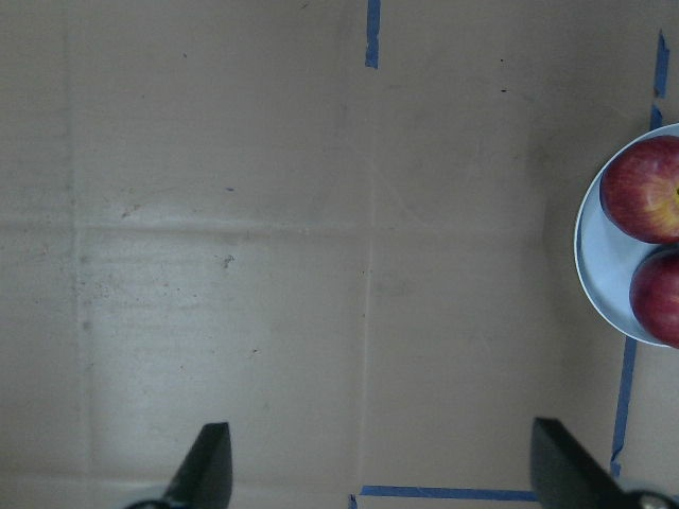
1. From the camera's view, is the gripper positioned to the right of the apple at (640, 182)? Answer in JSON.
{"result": false}
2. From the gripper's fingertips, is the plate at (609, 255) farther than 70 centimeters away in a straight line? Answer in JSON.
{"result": false}
